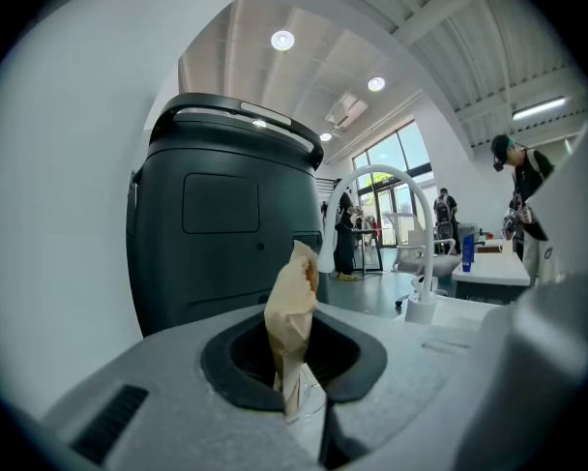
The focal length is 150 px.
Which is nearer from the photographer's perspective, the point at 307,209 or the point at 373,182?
the point at 307,209

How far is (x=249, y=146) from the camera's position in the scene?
1.026 ft

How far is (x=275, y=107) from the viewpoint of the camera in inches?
163.09

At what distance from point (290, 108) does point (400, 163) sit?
4.335 meters

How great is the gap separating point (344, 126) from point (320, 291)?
6.568 m

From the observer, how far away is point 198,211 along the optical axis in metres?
0.249

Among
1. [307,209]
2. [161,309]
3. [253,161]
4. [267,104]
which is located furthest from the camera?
[267,104]

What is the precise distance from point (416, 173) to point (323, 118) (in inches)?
152.11

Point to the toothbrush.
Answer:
[291, 307]

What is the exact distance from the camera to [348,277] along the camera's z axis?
2237 mm

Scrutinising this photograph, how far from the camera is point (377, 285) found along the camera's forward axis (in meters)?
1.704

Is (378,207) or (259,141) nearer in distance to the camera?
(259,141)

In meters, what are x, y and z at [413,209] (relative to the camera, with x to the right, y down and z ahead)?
(3.900, -0.829, 3.986)

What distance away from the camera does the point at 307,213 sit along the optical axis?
414mm

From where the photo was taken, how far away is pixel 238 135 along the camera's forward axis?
29.6 centimetres

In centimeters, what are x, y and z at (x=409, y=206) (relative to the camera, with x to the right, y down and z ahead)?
(385.0, -94.3, 410.7)

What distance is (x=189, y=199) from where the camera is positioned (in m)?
0.239

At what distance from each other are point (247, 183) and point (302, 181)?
17.5cm
